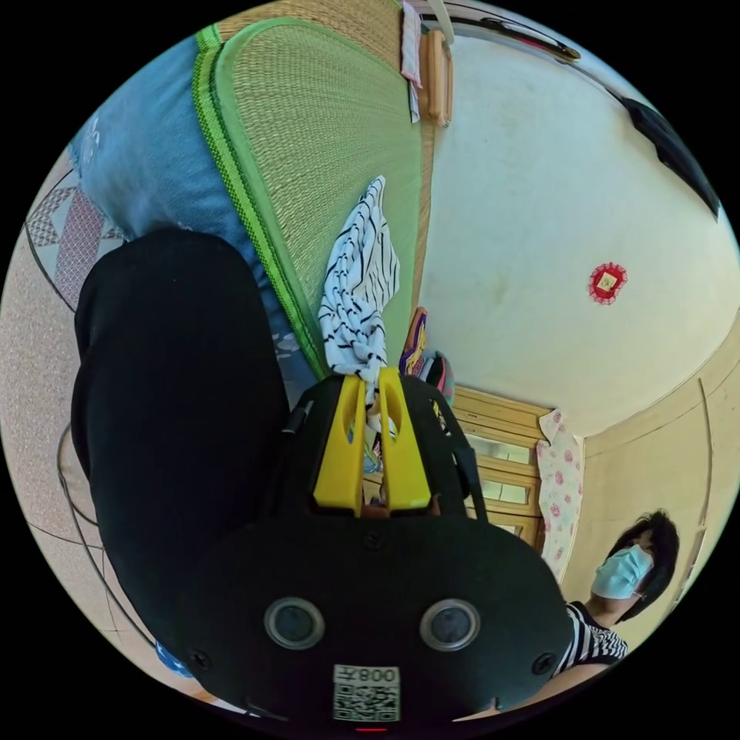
Need depth of point x=412, y=193 from the camera. No need to be exact. Tell me briefly.
=> Looking through the camera, point x=412, y=193 is about 2 ft away.
how far behind point x=536, y=324, depth-wise, is point x=550, y=442? No need to be exact. Tell me briefly.
=> The front-to-back separation from point x=536, y=324 back to point x=550, y=442 is 2 ft.
Do you think point x=411, y=204 or point x=551, y=372 is closer to the camera? Tell me briefly.
=> Looking at point x=411, y=204 and point x=551, y=372, the camera sits closer to point x=411, y=204.
Point x=551, y=314 — depth? No need to be exact. Tell me briefly.
=> The z-distance from the camera to point x=551, y=314 is 4 ft.
How far apart are point x=551, y=314 and point x=412, y=193 in real space, point to point? No need to be exact. Tell me briefly.
=> As the crow flies, point x=551, y=314 to point x=412, y=193 is 4 ft.
need distance point x=550, y=442 to point x=492, y=361
No need to be exact. Tell me briefly.
=> The real-world distance between point x=550, y=442 and point x=492, y=361 is approximately 4 ft.
